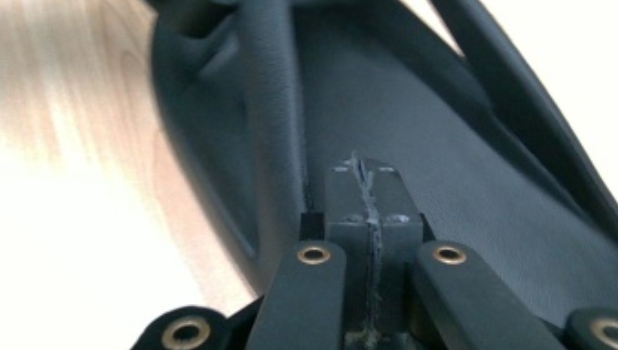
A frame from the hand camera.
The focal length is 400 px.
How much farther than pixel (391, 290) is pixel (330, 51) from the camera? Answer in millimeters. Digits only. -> 120
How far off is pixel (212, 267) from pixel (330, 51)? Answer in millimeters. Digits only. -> 118
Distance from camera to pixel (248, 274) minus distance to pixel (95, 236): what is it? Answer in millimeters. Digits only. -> -32
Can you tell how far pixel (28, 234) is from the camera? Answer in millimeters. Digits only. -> 177
